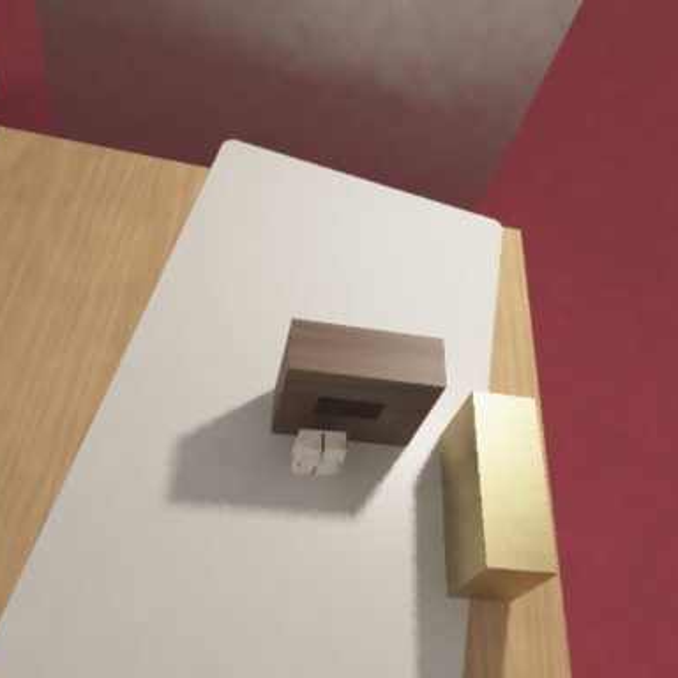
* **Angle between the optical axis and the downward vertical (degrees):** 35°
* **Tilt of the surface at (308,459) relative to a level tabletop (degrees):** 90°
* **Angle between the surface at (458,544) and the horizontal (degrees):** 90°
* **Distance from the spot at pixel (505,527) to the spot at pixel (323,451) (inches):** 7 in
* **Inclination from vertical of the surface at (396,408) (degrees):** 0°
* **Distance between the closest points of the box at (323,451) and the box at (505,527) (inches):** 4 in
